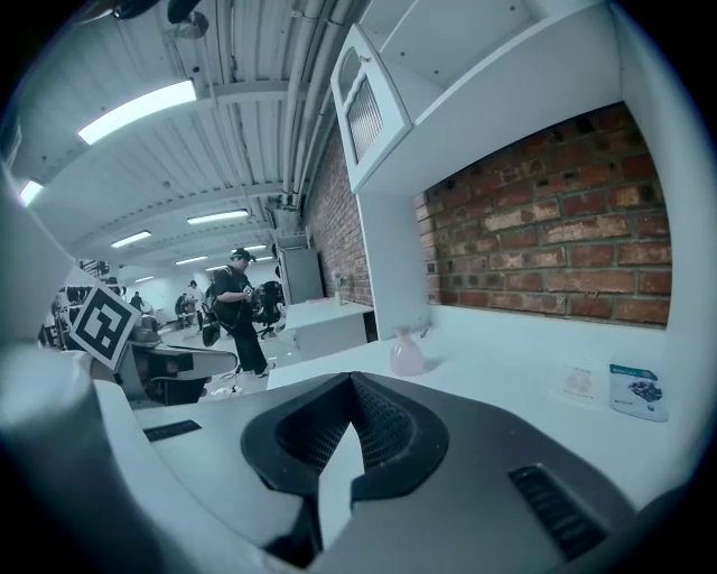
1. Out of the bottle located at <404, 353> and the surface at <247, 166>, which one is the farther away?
the surface at <247, 166>
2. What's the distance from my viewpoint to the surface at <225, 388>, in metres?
1.51 metres
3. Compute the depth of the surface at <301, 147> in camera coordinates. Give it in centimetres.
150 centimetres
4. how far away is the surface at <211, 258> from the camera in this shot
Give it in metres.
3.34 metres
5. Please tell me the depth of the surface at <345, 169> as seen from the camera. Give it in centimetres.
124 centimetres
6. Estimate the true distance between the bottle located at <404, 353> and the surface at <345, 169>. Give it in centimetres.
145 centimetres
